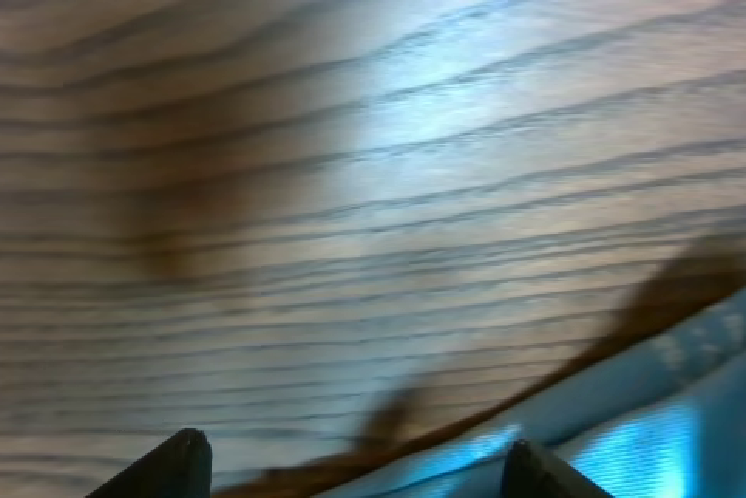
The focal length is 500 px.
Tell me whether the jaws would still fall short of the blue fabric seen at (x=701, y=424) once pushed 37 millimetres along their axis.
No

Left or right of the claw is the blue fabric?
right

